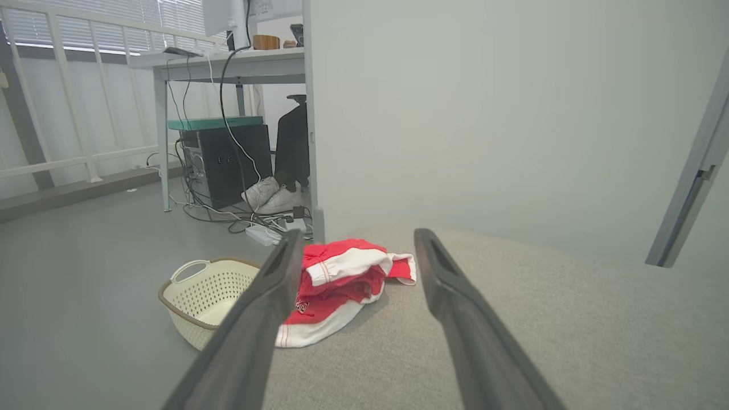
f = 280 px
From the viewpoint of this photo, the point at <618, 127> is 1.9ft away.
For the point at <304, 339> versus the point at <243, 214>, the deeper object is the point at <243, 214>.
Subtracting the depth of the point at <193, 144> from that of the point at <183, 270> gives -1.7ft.
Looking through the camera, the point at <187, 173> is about 4.8ft away.
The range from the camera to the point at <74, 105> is 4.7ft.
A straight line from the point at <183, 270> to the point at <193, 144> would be 2.6ft long.
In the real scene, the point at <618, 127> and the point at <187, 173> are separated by 5.7ft, point to point.
